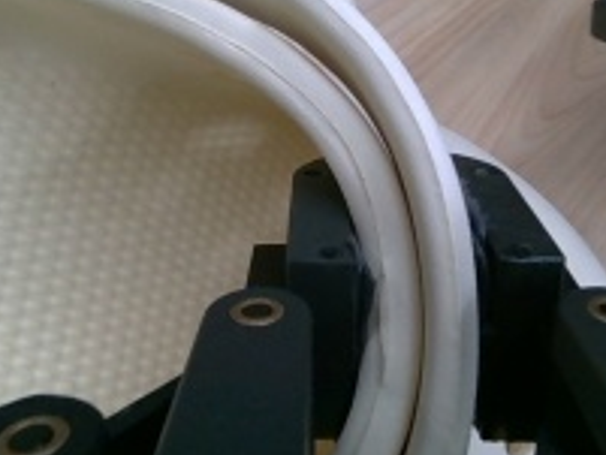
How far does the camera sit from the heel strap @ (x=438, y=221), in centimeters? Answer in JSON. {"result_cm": 8.3}
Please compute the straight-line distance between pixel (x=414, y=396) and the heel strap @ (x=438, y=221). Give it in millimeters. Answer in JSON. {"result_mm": 22}
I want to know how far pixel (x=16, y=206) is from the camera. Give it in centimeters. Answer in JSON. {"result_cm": 13.9}
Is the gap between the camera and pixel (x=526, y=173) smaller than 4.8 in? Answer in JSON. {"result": false}
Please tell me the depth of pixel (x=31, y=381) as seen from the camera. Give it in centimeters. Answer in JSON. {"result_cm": 13.8}
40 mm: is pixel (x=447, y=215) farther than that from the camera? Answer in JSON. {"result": true}
